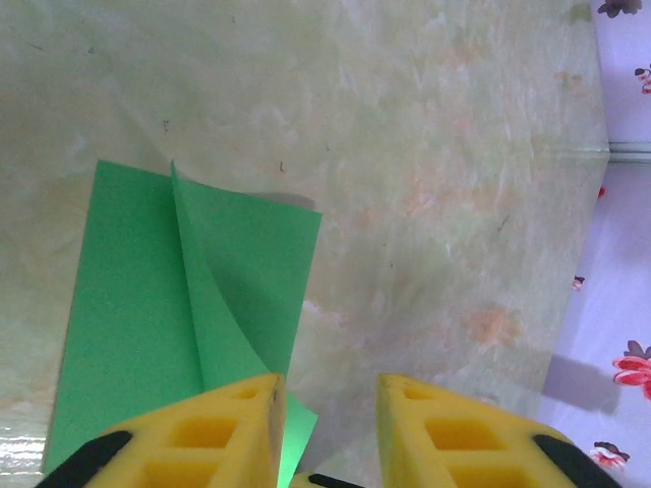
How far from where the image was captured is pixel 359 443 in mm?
259

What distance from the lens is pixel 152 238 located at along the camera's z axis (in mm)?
138

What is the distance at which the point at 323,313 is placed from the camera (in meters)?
0.211

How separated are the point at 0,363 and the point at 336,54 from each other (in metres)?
0.174

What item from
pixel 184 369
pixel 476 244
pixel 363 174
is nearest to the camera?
pixel 184 369

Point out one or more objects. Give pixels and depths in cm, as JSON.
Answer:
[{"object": "green paper", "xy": [132, 306], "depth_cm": 13.7}]

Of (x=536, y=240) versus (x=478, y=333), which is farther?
(x=536, y=240)

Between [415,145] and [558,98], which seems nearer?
[415,145]

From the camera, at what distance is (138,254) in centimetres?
13.6

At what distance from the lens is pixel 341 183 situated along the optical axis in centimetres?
20.4

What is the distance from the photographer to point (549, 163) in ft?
1.481

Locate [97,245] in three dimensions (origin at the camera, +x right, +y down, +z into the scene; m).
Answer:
(-0.073, 0.001, 0.126)

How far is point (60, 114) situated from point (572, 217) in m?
0.633

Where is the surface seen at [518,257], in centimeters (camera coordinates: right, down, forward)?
(20.7, 1.5, 42.8)

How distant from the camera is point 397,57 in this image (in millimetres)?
220

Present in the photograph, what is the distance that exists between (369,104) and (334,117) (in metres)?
0.028

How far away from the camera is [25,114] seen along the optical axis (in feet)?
0.354

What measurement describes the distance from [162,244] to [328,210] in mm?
86
